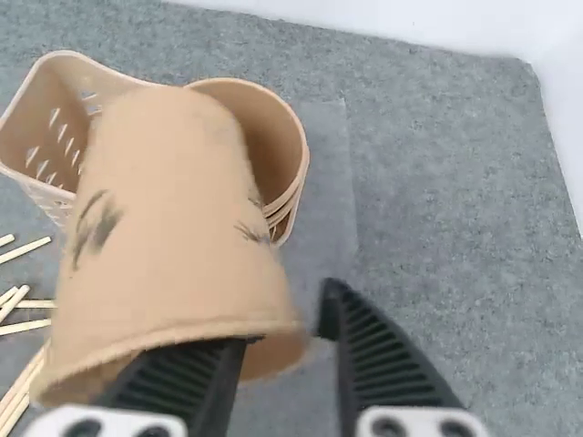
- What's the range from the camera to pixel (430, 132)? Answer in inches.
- 18.7 in.
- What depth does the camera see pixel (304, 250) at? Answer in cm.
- 38.8 cm.
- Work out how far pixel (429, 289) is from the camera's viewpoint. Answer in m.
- 0.409 m.
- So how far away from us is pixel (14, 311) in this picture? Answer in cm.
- 30.8 cm.
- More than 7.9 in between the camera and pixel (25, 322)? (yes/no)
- Yes.
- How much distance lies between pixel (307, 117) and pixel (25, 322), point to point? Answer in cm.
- 31.1 cm.
